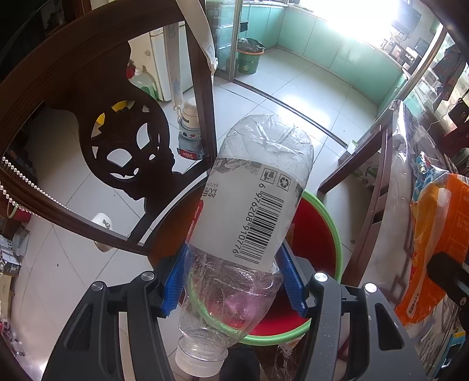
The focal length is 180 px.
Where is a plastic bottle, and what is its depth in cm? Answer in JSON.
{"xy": [258, 179], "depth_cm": 8.5}
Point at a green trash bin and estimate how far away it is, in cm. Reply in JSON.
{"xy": [249, 49], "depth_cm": 122.3}
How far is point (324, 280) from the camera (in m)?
0.07
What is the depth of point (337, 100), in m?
1.48
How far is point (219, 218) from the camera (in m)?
0.08
